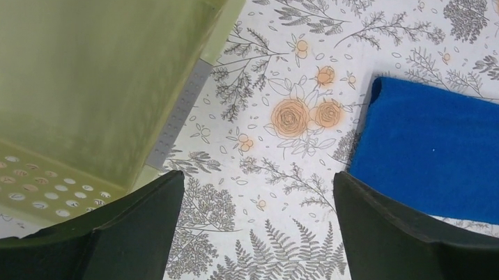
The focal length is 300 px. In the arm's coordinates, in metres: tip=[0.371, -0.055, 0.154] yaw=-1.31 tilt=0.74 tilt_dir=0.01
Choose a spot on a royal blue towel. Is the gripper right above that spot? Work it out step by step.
Royal blue towel: pixel (456, 154)
Spot straight below the gripper: (226, 134)
Error right in the picture ≈ 0.264 m
Error up in the picture ≈ -0.029 m
Picture right, in the arm's axes = (cos(yaw), sin(yaw)) = (cos(-1.31), sin(-1.31)) = (0.258, -0.966)
Picture up, in the arm's axes = (-sin(yaw), cos(yaw)) = (0.966, 0.258)
Move = error right * picture right + error up * picture up = 0.264 * (0.258, -0.966) + (-0.029) * (0.966, 0.258) = (0.040, -0.263) m
Goal = tip + move = (0.371, -0.055) + (0.040, -0.263) = (0.411, -0.318) m
Distance to move = sqrt(0.040^2 + (-0.263)^2) = 0.266 m
Lined up (within 0.02 m)? 0.266 >= 0.02, so no
